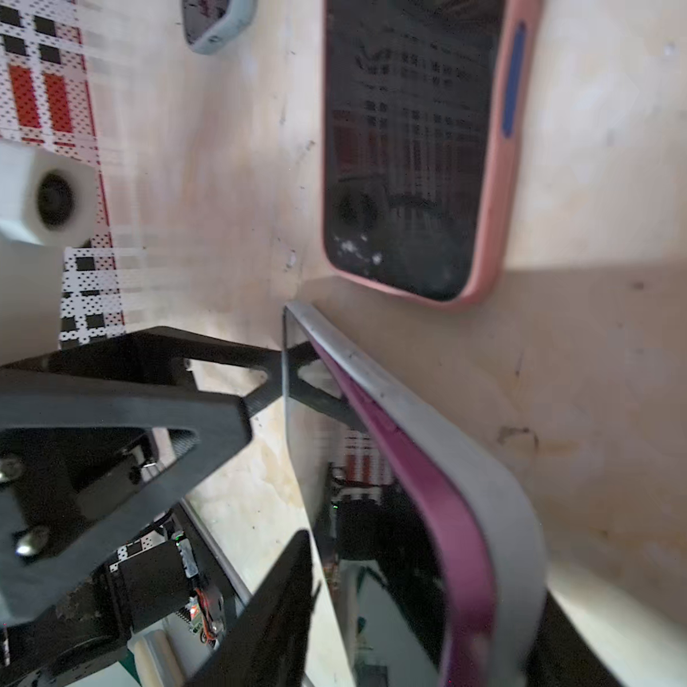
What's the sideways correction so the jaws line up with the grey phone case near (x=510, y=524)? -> Approximately 1.9 centimetres to the right.
